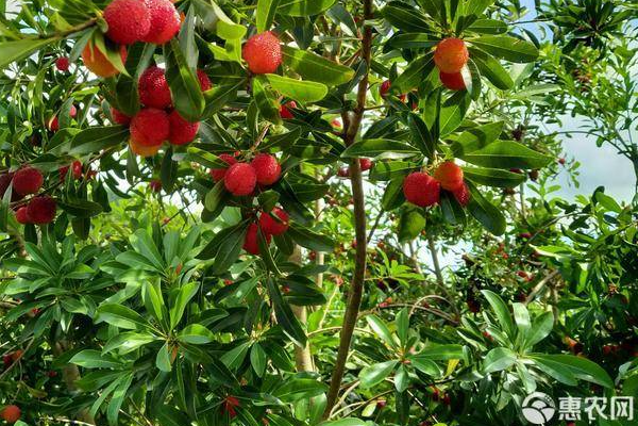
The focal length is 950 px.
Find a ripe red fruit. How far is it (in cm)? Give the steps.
Position in the image: (263, 52)
Edge pixels: (257, 72), (268, 31)
Size in pixels = √((268 - 257)² + (72 - 31)²) = 42 px
Actual size ≈ 2.8 cm
Depth = focal length × actual size / size in pixels = 950 × 2.8 / 42 = 63.3 cm
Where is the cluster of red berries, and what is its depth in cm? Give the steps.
Position in the image: (157, 115)
Edge pixels: (139, 154), (200, 69)
Size in pixels = √((200 - 139)² + (154 - 69)²) = 105 px
Actual size ≈ 6.7 cm
Depth = focal length × actual size / size in pixels = 950 × 6.7 / 105 = 60.6 cm
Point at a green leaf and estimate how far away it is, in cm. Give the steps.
Position in the image: (506, 156)
Edge pixels: (459, 156), (551, 158)
Size in pixels = √((551 - 459)² + (158 - 156)²) = 92 px
Actual size ≈ 6.8 cm
Depth = focal length × actual size / size in pixels = 950 × 6.8 / 92 = 70.2 cm
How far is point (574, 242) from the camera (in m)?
1.04
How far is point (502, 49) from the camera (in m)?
0.70
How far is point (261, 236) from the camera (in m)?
0.73
